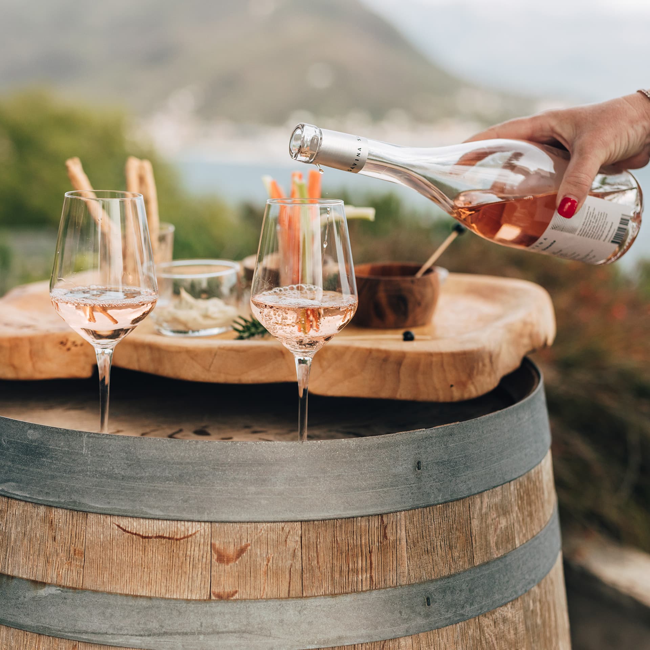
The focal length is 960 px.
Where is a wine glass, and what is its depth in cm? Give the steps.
Position in the image: (104, 274)
Endpoints: (102, 192), (104, 432)
Size in the image = √((104 - 102)² + (432 - 192)²) = 240 px
Physical size ≈ 18.9 cm
Distance from the camera = focal length × physical size / size in the image = 960 × 18.9 / 240 = 75.6 cm
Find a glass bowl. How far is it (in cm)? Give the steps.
Position in the image: (197, 297)
Endpoints: (151, 316), (239, 279)
Size in the image = √((239 - 151)² + (316 - 279)²) = 95 px
Physical size ≈ 9.3 cm
Distance from the camera = focal length × physical size / size in the image = 960 × 9.3 / 95 = 94.0 cm
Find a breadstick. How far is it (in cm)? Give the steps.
Position in the image: (150, 200)
Endpoints: (145, 159), (154, 254)
Size in the image = √((154 - 145)² + (254 - 159)²) = 95 px
Physical size ≈ 10.3 cm
Distance from the camera = focal length × physical size / size in the image = 960 × 10.3 / 95 = 104.1 cm
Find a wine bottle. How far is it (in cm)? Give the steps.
Position in the image: (495, 189)
Endpoints: (292, 134), (637, 228)
Size in the image = √((637 - 292)² + (228 - 134)²) = 358 px
Physical size ≈ 32.4 cm
Distance from the camera = focal length × physical size / size in the image = 960 × 32.4 / 358 = 86.9 cm
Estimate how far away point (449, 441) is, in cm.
75.7
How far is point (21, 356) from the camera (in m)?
0.89
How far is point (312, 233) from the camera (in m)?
0.73
